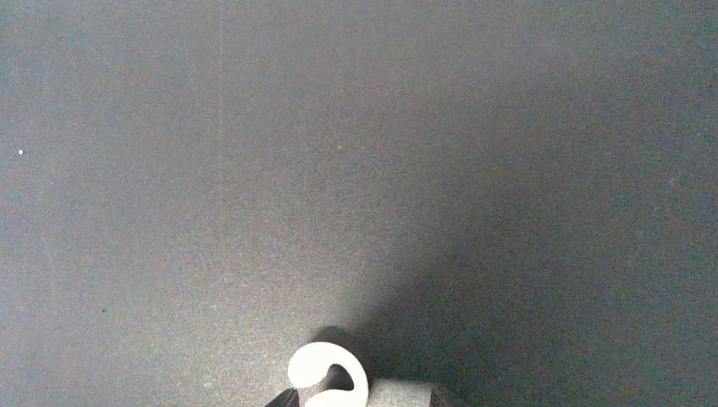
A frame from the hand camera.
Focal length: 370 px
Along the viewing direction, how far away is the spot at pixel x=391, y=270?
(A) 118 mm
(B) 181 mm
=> A
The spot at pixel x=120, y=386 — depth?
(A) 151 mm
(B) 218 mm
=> A
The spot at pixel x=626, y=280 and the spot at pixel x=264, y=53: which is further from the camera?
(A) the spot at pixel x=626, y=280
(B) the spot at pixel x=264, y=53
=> B
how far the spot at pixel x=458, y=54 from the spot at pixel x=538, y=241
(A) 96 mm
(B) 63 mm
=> B
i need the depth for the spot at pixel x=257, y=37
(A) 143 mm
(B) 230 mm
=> A
